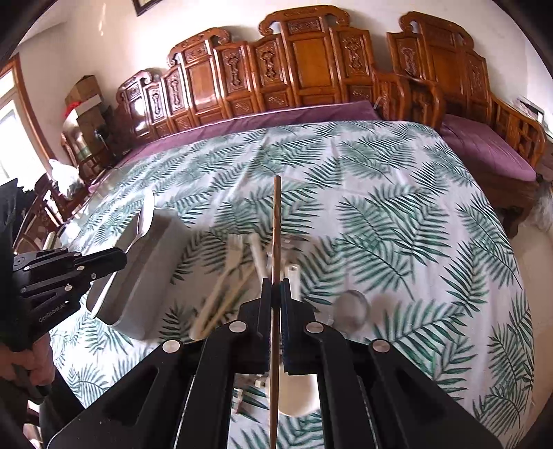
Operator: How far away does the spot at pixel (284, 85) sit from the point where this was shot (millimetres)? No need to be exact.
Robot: roughly 999 mm
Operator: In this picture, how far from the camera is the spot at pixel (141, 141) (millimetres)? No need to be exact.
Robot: roughly 1456 mm
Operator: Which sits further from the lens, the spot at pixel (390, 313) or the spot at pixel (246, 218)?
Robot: the spot at pixel (246, 218)
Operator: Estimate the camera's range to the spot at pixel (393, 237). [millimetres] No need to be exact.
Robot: roughly 252 mm
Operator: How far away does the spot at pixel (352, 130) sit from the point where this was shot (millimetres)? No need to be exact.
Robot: roughly 478 mm
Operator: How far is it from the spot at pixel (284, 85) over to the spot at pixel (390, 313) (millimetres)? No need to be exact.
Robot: roughly 1228 mm
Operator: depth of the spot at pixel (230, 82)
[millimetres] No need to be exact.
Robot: roughly 1046 mm
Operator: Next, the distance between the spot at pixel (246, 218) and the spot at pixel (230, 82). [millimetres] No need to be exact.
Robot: roughly 1171 mm
